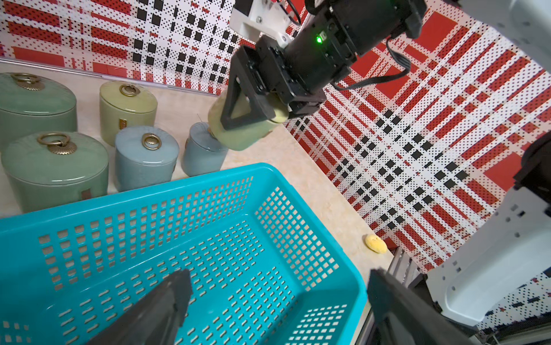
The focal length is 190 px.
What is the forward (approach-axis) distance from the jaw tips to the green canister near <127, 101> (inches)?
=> 10.6 inches
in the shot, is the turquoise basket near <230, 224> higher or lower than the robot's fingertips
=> Higher
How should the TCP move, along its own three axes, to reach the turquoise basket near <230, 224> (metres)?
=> Left by 0.090 metres; down by 0.165 metres; forward by 0.223 metres
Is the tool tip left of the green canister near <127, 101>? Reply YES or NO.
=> NO
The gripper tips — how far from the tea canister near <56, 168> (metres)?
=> 0.267 metres
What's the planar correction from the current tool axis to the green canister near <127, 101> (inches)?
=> Left by 9.8 inches; up by 1.5 inches
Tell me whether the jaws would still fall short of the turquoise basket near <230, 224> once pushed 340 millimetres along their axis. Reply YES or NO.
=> NO
